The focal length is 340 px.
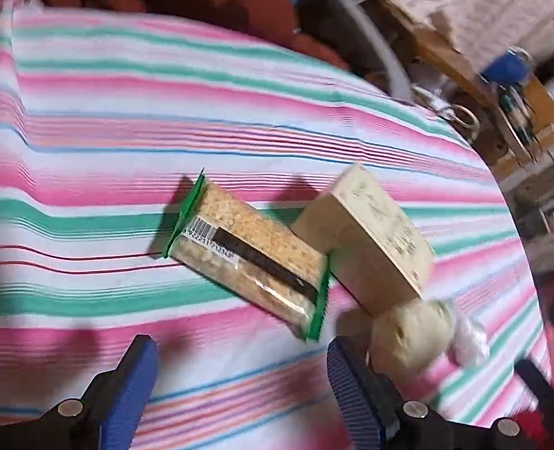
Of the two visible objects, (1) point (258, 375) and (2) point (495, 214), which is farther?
(2) point (495, 214)

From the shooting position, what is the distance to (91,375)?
0.13m

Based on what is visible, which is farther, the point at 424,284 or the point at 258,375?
the point at 424,284

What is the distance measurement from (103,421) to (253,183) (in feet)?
0.64

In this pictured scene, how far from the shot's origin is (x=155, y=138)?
21.3cm

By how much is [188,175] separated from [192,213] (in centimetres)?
4.1

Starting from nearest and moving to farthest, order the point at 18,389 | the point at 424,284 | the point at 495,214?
the point at 18,389 → the point at 424,284 → the point at 495,214

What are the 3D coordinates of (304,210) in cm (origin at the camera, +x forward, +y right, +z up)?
(25.5, 2.1, 1.1)

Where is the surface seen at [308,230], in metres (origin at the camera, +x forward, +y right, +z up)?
(0.231, 0.021, -0.004)

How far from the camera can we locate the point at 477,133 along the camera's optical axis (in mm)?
1559

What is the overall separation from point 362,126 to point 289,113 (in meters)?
0.10

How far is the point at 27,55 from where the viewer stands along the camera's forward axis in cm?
18.1

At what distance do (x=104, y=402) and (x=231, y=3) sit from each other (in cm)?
38.5

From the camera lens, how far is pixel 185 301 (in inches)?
6.99

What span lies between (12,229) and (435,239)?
0.37 m

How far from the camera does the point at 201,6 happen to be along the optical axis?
338 mm

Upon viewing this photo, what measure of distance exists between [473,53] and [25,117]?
1.61m

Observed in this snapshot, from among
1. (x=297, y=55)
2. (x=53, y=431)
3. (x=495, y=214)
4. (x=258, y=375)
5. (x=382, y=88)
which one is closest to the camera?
(x=53, y=431)

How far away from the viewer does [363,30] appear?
1.965ft

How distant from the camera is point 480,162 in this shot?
22.36 inches

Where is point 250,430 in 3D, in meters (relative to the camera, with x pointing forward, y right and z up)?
(0.161, -0.012, -0.111)

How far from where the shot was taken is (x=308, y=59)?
34.7 cm
